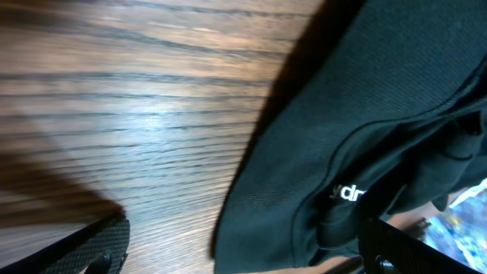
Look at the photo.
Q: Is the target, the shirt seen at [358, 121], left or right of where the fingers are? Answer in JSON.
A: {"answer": "right"}
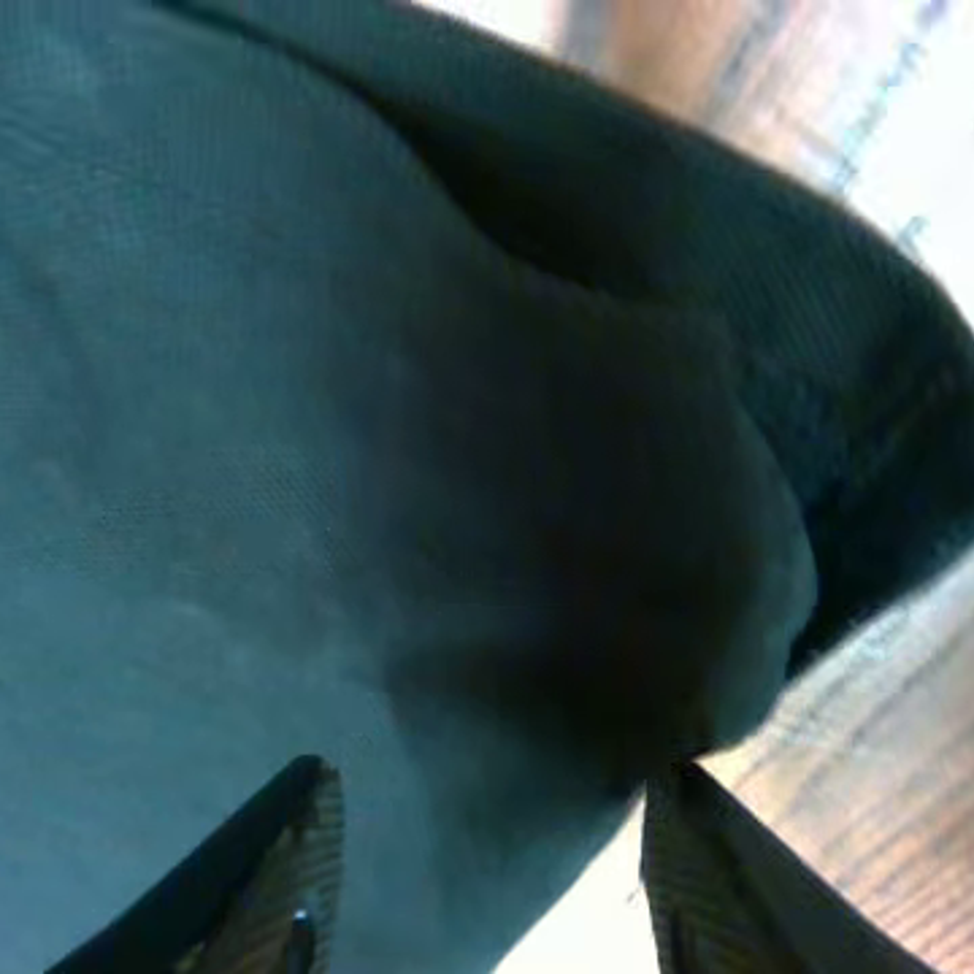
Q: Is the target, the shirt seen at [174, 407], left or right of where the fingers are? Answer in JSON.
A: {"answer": "left"}
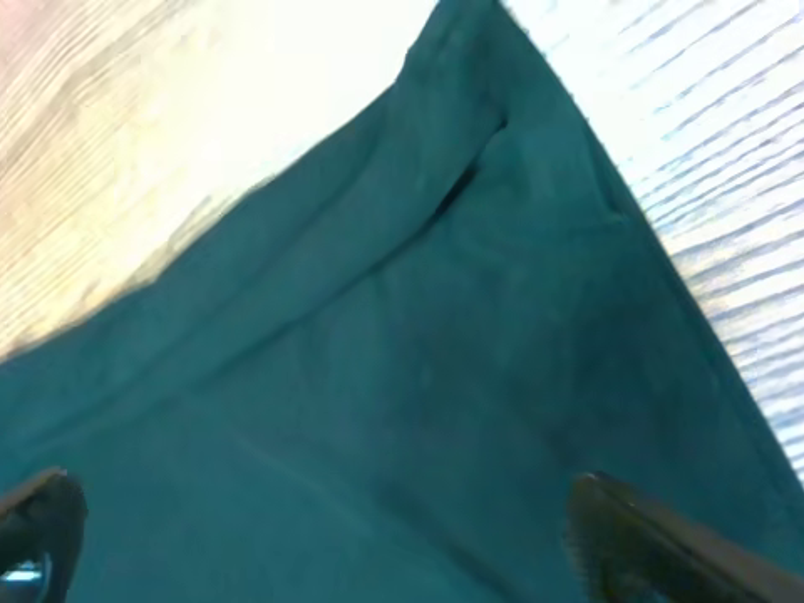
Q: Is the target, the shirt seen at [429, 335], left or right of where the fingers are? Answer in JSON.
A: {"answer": "right"}
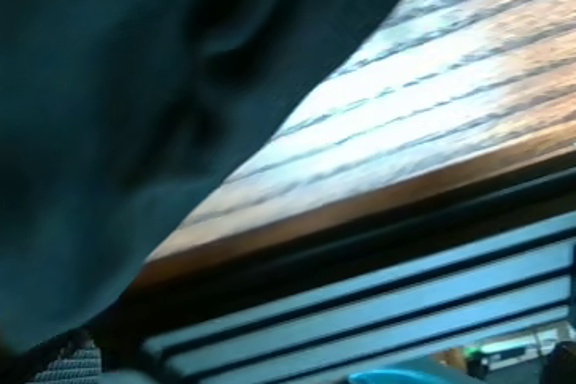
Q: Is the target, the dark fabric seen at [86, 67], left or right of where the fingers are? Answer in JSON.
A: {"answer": "left"}
